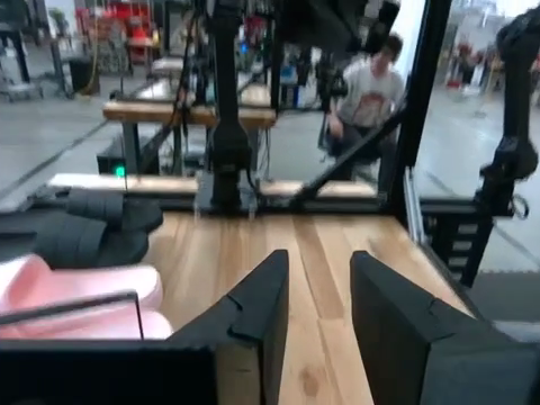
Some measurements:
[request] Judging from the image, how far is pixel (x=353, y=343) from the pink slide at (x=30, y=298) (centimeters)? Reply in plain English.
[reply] The estimated distance from the pink slide at (x=30, y=298) to pixel (x=353, y=343) is 36.5 cm.
